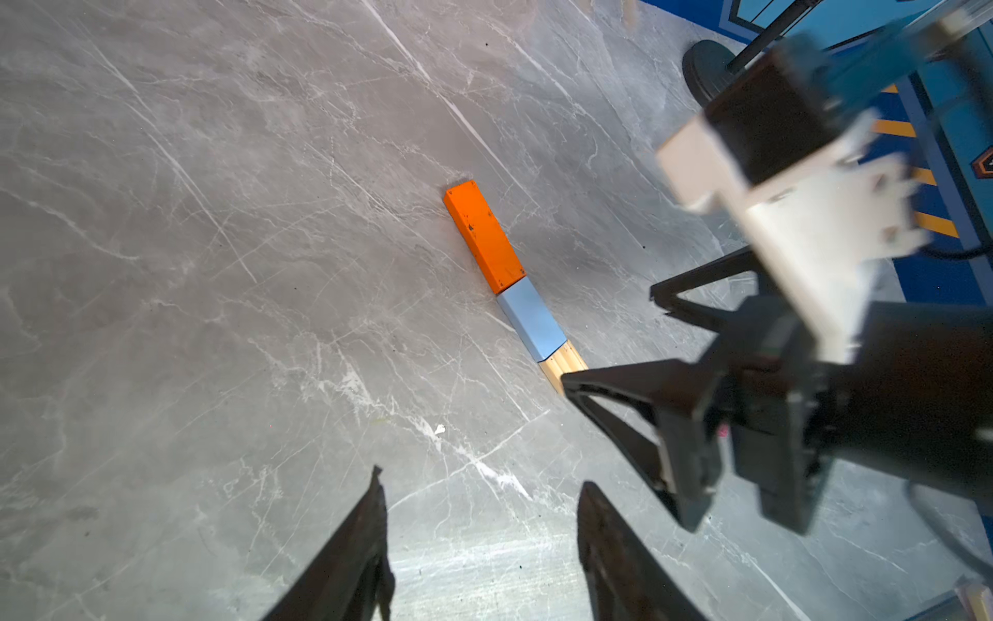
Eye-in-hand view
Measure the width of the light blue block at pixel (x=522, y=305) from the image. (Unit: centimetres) Looks like 3.1cm.
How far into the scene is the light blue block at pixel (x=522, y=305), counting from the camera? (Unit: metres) Its depth is about 0.283m.
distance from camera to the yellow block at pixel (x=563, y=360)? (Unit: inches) I'd say 11.1in.
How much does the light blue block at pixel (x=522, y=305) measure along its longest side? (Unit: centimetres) Roughly 6.1cm at its longest.
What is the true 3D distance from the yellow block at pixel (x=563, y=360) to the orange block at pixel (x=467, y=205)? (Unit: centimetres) Approximately 14.3cm.
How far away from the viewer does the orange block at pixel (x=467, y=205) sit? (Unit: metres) Roughly 0.289m from the viewpoint.
